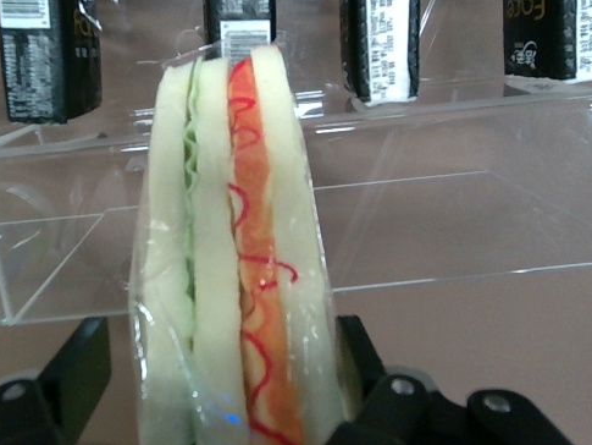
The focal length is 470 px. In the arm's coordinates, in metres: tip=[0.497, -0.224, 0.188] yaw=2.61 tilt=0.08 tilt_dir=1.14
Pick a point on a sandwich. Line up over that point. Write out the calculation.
Sandwich: pixel (232, 275)
Where the gripper would land: (226, 327)
Gap right in the picture ≈ 0.004 m
Gap up in the picture ≈ 0.027 m
Picture right, in the arm's axes = (cos(yaw), sin(yaw)) = (cos(2.61), sin(2.61)) = (-0.862, 0.507)
Picture up, in the arm's axes = (-sin(yaw), cos(yaw)) = (-0.507, -0.862)
Move = gap right × picture right + gap up × picture up = 0.004 × (-0.862, 0.507) + 0.027 × (-0.507, -0.862) = (-0.017, -0.021) m
New position = tip + move = (0.497, -0.224) + (-0.017, -0.021) = (0.480, -0.245) m
Length of the move = √((-0.017)² + (-0.021)²) = 0.027 m
Already lined up (within 0.02 m)? 0.027 ≥ 0.02, so no
